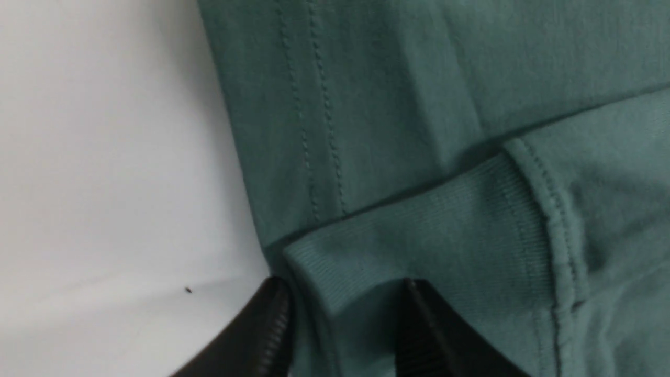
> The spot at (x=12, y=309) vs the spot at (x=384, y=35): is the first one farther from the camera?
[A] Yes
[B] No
A
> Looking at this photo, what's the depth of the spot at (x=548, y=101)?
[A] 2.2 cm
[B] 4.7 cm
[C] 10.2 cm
C
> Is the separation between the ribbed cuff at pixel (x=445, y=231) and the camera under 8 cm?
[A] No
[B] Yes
A
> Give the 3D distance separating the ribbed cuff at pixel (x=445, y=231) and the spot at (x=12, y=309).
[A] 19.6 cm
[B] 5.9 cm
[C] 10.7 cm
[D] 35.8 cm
C
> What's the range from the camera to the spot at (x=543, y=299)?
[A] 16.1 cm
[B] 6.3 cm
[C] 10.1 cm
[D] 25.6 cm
C
